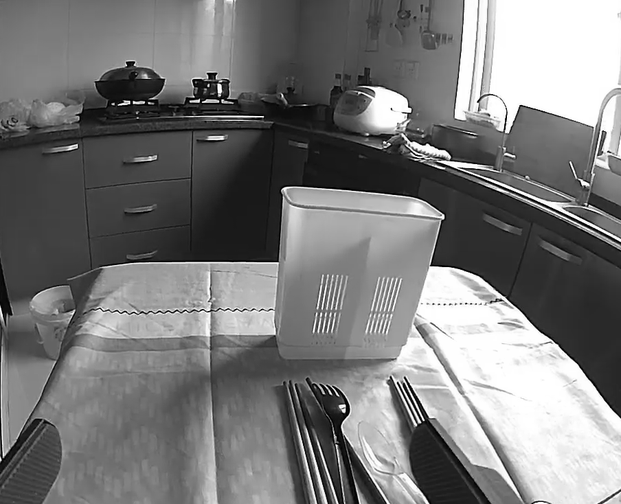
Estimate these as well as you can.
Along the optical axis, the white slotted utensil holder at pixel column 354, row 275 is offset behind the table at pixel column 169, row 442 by 93 millimeters.
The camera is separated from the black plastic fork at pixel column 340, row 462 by 292 millimeters.
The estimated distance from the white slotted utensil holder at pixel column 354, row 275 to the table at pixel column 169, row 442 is 213 millimeters.
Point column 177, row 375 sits 364 millimeters from the camera.
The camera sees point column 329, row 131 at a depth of 1695 millimeters.
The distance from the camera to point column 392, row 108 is 1717 millimeters.
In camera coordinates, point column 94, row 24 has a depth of 1728 millimeters.
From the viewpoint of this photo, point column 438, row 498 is 88 millimeters away.
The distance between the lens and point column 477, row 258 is 1152 millimeters.
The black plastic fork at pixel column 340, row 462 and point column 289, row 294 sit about 156 millimeters from each other.
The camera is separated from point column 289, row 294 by 381 millimeters.
